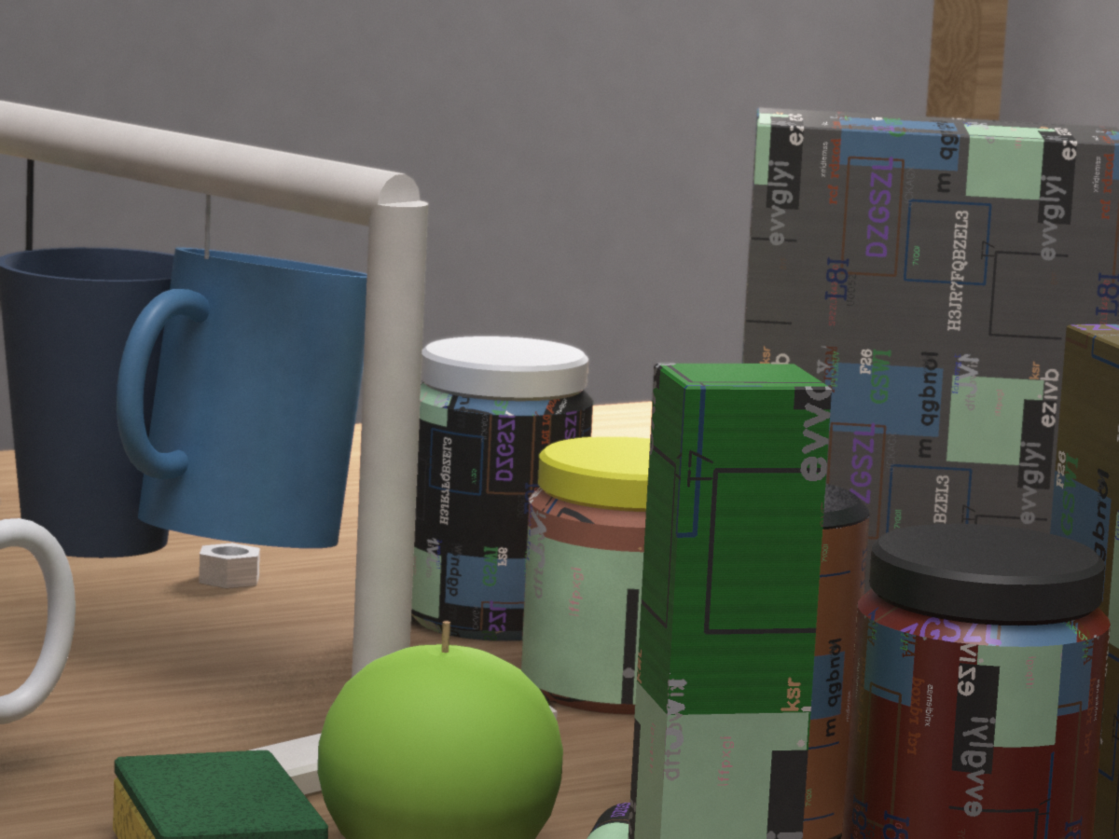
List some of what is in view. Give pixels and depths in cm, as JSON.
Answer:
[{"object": "cup", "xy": [78, 391], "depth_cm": 134.1}, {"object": "jar", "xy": [486, 474], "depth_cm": 143.8}]

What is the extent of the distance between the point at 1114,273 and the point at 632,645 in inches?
10.45

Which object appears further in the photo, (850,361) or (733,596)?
(850,361)

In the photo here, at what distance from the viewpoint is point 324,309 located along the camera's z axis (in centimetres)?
131.6

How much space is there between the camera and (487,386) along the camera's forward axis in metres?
1.434

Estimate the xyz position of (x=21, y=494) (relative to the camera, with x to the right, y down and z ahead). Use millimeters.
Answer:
(-214, 30, 1372)

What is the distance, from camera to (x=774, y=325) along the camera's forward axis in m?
1.446

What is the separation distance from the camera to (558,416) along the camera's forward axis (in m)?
1.441

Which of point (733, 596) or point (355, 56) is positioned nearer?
point (733, 596)

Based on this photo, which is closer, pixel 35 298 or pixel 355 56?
pixel 35 298

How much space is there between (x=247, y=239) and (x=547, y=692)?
11.526 feet

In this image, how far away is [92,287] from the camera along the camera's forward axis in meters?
1.328

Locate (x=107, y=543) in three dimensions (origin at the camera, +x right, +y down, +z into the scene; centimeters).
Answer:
(-17.8, 4.9, 136.1)

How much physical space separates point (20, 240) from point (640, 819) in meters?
4.121

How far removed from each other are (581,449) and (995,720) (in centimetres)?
38.9

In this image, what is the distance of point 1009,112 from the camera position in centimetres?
418.6

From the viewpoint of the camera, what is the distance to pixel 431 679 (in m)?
1.134

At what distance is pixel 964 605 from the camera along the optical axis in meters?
1.015
